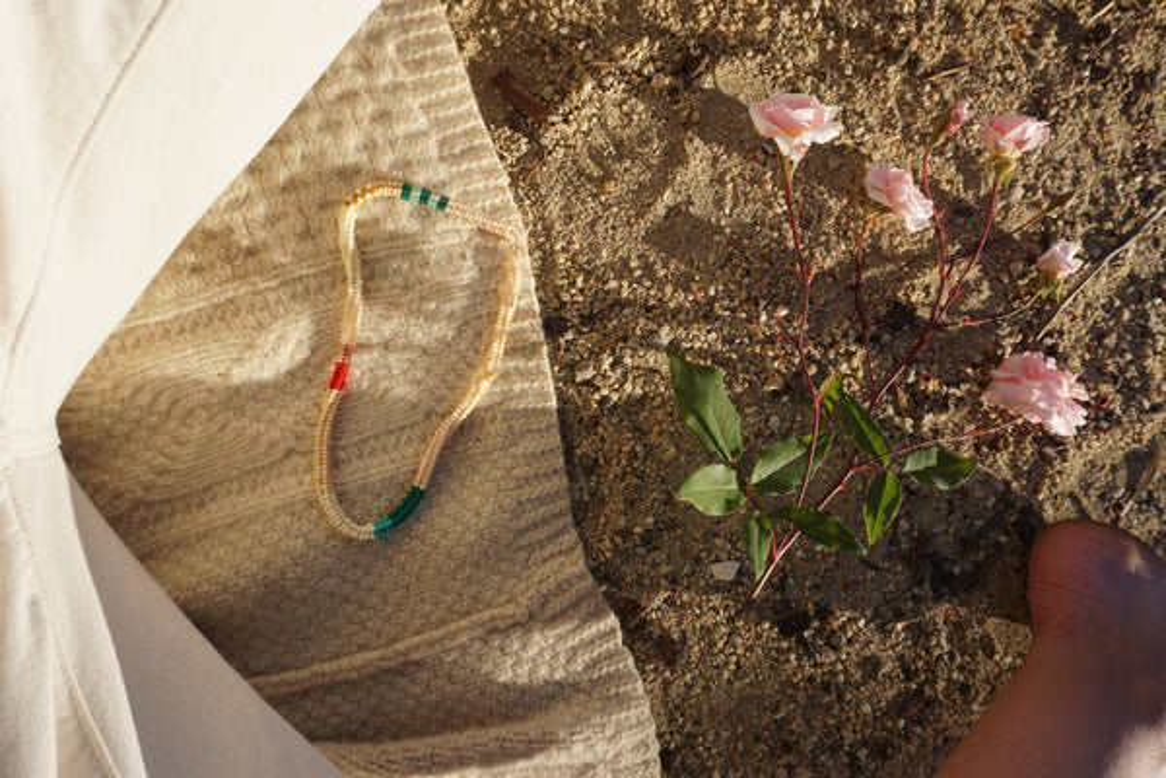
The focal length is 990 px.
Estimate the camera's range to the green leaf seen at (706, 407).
Depth: 44.2 cm.
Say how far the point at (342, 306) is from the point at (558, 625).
It comes to 19.2 cm.
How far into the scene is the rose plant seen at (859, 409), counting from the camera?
The camera is 45.5 cm from the rose plant seen at (859, 409).
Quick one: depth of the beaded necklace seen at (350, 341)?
It's 48.9 cm away.
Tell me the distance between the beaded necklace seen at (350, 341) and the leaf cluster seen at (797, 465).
~22.3 cm
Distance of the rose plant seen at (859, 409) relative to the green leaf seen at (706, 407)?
Somewhere around 7.3 cm.
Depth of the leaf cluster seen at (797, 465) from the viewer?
45.9 cm.
